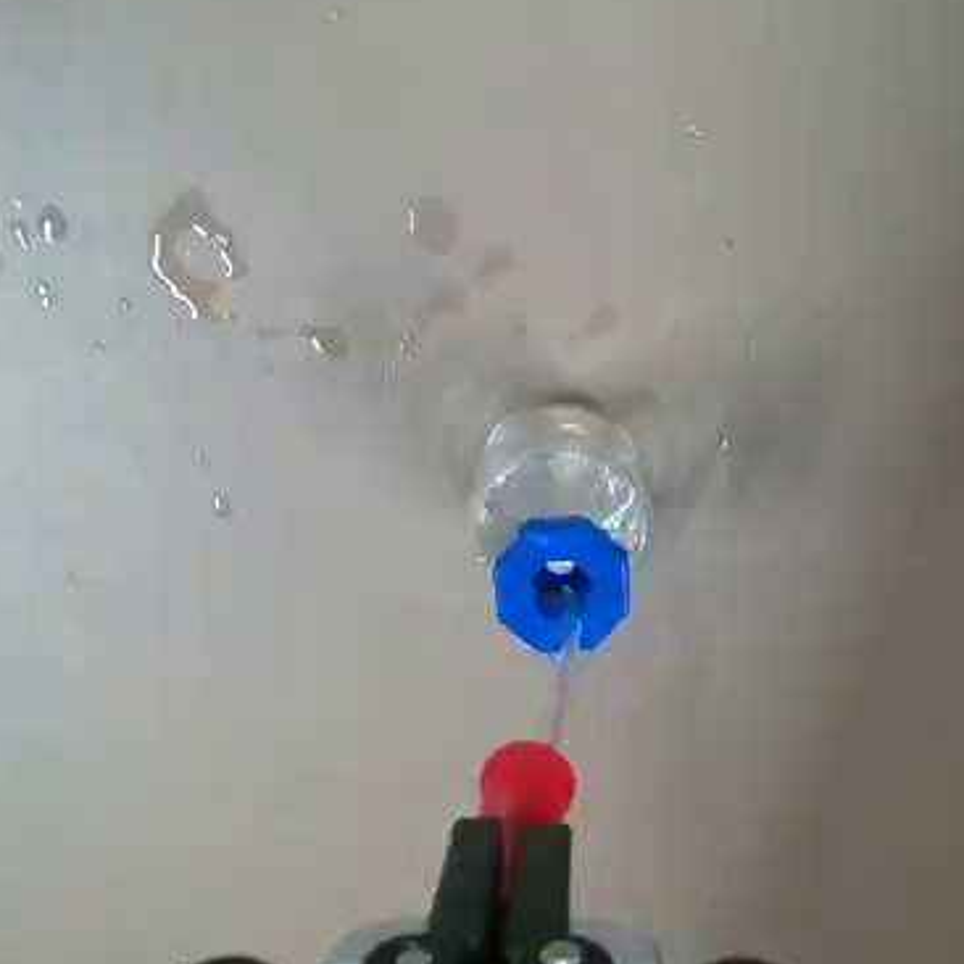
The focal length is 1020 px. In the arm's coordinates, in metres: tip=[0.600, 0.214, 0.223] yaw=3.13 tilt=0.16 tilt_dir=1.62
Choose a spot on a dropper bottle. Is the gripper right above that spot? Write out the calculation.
Dropper bottle: pixel (557, 522)
Going straight down, the gripper lands at: (536, 608)
Error right in the image ≈ 0.006 m
Error up in the image ≈ 0.021 m
Image right, in the arm's axes = (cos(yaw), sin(yaw)) = (cos(3.13), sin(3.13)) = (-1.000, 0.012)
Image up, in the arm's axes = (-sin(yaw), cos(yaw)) = (-0.012, -1.000)
Move = error right × image right + error up × image up = 0.006 × (-1.000, 0.012) + 0.021 × (-0.012, -1.000) = (-0.006, -0.021) m
Goal = tip + move = (0.600, 0.214) + (-0.006, -0.021) = (0.594, 0.193) m
Length of the move = √((-0.006)² + (-0.021)²) = 0.022 m
Lined up (within 0.02 m)? 0.022 ≥ 0.02, so no
